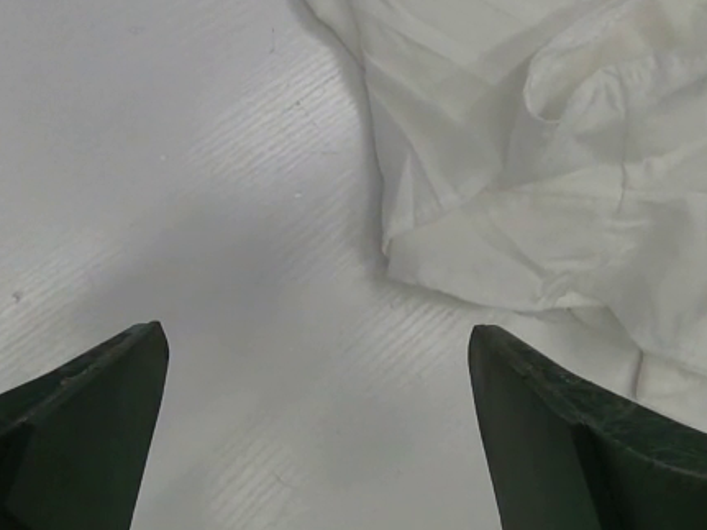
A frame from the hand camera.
The distance between the lens and point (432, 156) is 30.2 centimetres.
The distance separating point (376, 343) and point (645, 164) is roughly 14.1 centimetres.
The z-distance from the camera to point (458, 260) is 30.5 centimetres.
Point (289, 435) sits 27.9 centimetres from the camera.
Seen from the camera, point (114, 376) lies at a depth of 11.7 centimetres.
